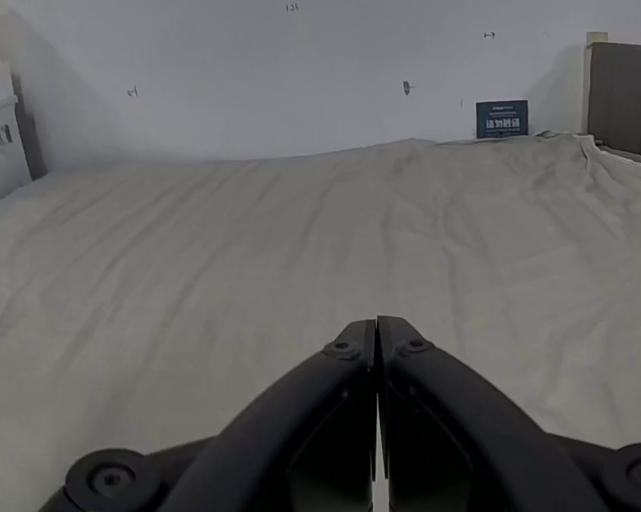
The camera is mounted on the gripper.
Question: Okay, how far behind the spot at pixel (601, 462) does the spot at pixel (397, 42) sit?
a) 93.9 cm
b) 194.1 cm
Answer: a)

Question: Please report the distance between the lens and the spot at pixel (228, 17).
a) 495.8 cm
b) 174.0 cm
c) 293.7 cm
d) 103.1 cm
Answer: d)

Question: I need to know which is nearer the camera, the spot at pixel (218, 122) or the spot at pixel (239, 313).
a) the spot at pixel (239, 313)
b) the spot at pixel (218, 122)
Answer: a)

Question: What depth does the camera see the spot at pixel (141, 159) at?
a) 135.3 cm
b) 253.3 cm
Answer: a)

